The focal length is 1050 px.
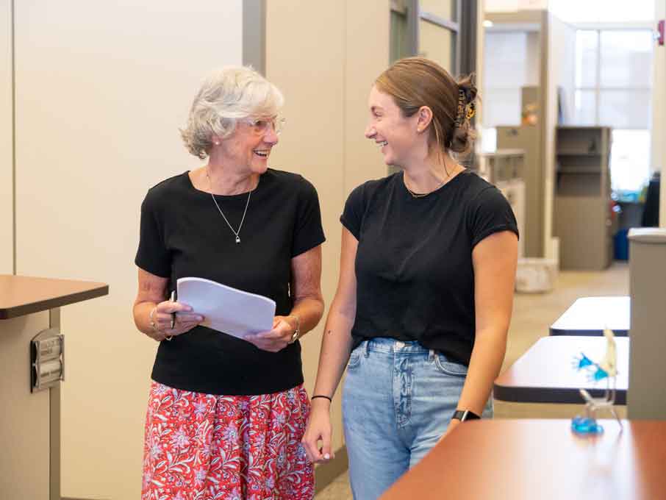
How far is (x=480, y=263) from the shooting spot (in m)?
2.10

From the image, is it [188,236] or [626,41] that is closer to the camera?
[188,236]

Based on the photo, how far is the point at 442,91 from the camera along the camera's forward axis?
2.17 m

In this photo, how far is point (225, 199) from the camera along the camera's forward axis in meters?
2.40

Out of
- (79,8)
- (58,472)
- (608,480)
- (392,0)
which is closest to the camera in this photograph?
(608,480)

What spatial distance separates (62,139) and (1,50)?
396mm

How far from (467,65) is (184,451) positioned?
454 cm

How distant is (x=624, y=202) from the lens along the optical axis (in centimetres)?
1525

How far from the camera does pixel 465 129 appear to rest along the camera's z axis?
2246 millimetres

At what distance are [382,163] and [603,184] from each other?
9393 millimetres

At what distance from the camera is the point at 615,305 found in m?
3.38

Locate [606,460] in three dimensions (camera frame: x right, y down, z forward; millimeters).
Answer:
(408, 314, 1565)

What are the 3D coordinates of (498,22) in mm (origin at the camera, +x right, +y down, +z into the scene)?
(2123, -2926, 13516)

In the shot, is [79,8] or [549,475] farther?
[79,8]

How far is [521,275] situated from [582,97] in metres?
6.83

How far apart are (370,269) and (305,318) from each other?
0.30 meters

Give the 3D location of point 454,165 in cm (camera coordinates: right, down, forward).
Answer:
(26, -18, 224)

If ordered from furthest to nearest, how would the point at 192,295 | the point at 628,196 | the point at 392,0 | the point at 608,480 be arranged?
the point at 628,196, the point at 392,0, the point at 192,295, the point at 608,480

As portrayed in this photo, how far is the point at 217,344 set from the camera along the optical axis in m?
2.37

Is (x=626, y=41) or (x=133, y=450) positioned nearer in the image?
(x=133, y=450)

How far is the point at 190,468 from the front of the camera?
2.35 meters

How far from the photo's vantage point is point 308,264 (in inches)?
96.7

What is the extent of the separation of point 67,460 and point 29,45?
152cm
